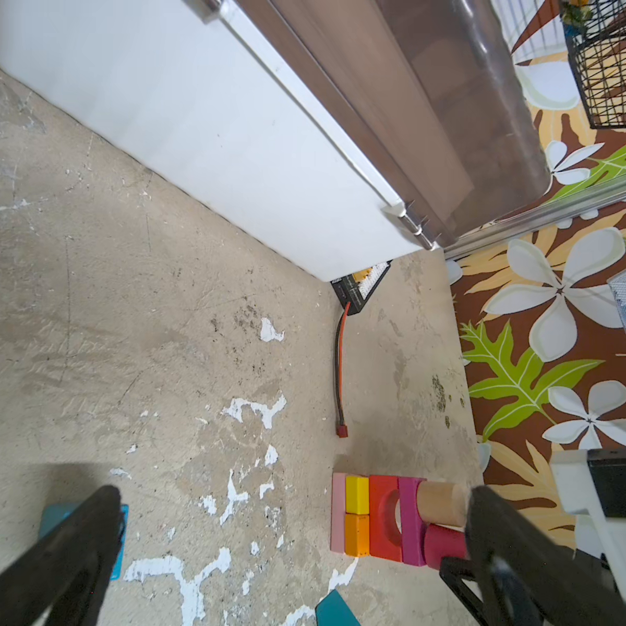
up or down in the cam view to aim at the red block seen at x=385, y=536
Down.
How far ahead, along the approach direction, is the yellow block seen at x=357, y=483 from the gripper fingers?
Approximately 6.1 inches.
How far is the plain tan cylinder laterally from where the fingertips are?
4.7 inches right.
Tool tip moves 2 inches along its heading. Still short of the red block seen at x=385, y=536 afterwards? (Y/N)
Y.
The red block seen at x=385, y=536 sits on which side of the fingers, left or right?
Right.
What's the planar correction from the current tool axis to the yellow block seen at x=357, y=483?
2.3 inches right, then 7.3 inches down.
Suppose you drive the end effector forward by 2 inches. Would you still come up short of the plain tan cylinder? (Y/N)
Y.
